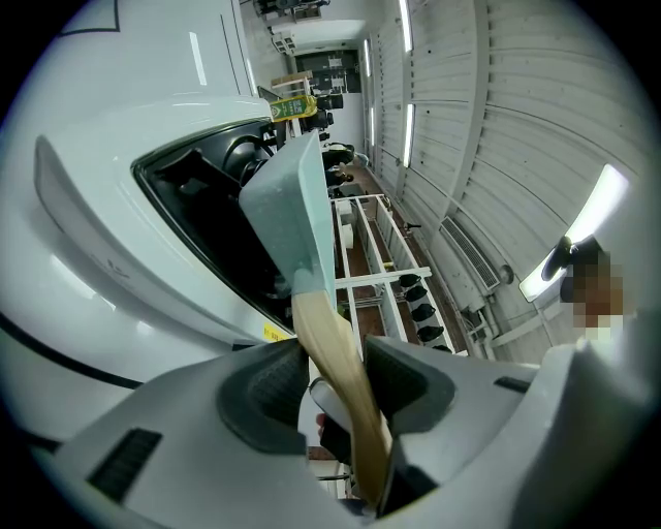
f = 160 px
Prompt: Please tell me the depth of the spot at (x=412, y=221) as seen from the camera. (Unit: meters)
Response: 3.196 meters

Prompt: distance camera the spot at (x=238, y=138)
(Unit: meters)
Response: 0.100 meters

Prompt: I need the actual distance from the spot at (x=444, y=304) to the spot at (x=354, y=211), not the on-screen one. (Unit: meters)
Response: 2.232 meters

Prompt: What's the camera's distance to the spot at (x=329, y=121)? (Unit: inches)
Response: 131.1 inches

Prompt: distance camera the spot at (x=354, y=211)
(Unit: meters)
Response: 2.886 meters

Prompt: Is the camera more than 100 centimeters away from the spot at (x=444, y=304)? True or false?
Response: true

